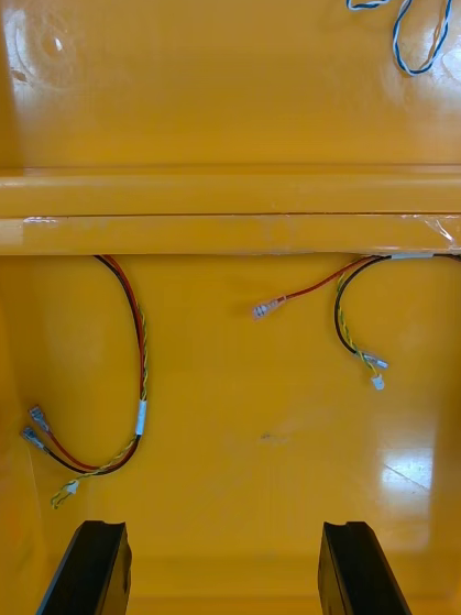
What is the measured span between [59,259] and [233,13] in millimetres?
151

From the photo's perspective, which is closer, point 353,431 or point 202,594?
point 353,431

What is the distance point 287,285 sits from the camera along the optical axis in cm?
24.7

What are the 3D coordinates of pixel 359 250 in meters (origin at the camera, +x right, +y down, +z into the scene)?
(0.052, -0.023, 0.178)

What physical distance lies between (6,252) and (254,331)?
13.7 centimetres

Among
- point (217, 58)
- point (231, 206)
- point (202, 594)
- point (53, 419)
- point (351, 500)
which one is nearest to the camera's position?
point (231, 206)

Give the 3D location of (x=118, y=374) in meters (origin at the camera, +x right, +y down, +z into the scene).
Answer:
(-0.068, 0.041, 0.260)

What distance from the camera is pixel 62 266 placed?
0.241 metres

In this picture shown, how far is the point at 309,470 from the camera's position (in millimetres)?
284

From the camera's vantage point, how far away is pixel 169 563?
0.999ft

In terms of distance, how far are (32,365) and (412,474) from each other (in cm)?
25.5

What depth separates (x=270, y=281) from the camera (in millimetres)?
246

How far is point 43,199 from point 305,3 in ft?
0.501

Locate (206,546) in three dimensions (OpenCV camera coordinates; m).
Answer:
(-0.017, 0.170, 0.300)

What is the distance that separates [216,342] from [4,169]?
14.6cm

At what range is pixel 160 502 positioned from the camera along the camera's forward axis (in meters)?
0.288

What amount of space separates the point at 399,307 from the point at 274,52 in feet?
0.494

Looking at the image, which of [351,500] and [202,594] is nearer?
[351,500]

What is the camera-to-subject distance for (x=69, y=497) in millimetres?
286

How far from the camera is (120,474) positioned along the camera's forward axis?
281 mm

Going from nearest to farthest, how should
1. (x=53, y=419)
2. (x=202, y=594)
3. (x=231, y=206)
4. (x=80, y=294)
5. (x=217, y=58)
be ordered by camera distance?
(x=231, y=206) → (x=217, y=58) → (x=80, y=294) → (x=53, y=419) → (x=202, y=594)

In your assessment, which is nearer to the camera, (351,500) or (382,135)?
(382,135)

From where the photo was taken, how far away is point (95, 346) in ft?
0.835
